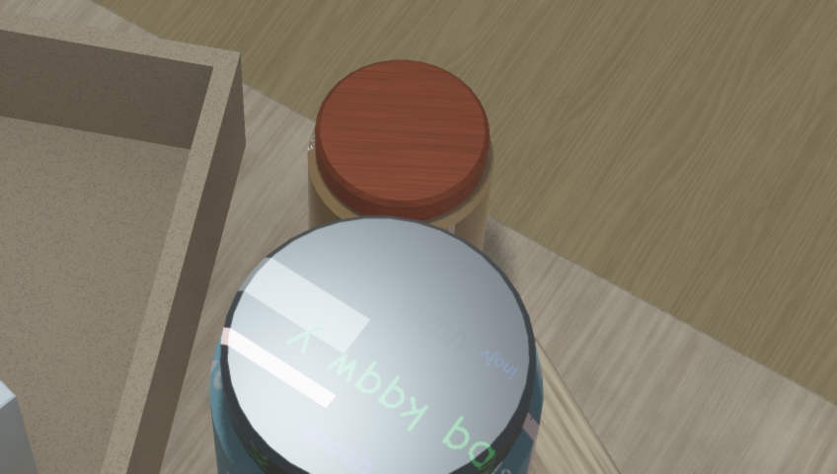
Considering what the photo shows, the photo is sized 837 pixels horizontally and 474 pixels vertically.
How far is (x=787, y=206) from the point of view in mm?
1734

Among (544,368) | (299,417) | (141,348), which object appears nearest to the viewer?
(299,417)

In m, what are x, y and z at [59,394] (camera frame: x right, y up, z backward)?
(-0.154, -0.068, -0.917)

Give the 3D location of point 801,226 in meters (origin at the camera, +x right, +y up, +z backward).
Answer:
(0.310, 0.008, -1.725)

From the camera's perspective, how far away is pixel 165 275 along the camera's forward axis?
0.866 meters

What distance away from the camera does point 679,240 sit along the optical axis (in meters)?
1.715

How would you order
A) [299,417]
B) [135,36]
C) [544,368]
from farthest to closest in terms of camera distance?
[135,36] > [544,368] > [299,417]

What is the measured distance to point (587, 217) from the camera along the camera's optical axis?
5.648 ft

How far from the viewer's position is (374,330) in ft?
1.717

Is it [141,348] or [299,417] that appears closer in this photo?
[299,417]

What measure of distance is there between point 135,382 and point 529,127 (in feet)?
3.129

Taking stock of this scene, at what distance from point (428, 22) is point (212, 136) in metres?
0.926

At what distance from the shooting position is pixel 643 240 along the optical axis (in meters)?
1.713

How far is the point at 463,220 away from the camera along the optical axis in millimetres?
822

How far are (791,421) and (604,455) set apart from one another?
0.287m

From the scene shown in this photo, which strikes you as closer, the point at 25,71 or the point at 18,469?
the point at 18,469

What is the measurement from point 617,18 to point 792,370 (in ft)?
1.157

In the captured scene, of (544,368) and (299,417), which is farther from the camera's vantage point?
(544,368)

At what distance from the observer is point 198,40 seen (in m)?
1.792

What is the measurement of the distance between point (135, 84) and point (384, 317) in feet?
1.443

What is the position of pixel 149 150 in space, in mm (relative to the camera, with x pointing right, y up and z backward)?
(-123, 40, -979)

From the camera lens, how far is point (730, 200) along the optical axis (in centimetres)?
173.5

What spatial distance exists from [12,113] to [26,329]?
110 mm
